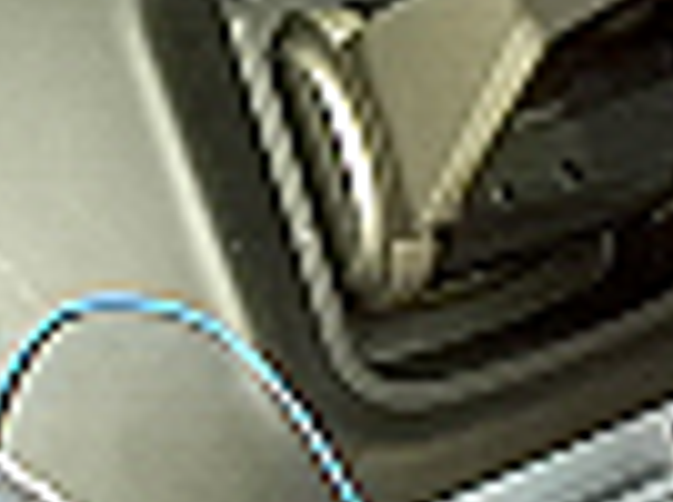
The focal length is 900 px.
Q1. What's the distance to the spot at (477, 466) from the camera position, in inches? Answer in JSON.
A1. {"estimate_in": 16.1}

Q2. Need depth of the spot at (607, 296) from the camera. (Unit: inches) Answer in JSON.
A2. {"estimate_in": 17.7}

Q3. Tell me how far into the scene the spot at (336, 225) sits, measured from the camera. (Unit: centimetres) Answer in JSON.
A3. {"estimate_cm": 36.9}

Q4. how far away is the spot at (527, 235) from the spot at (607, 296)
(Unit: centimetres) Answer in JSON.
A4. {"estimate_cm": 10.5}

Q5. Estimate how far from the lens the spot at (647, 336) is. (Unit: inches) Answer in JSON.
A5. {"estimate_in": 17.5}

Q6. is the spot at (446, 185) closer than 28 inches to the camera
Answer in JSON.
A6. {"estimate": true}

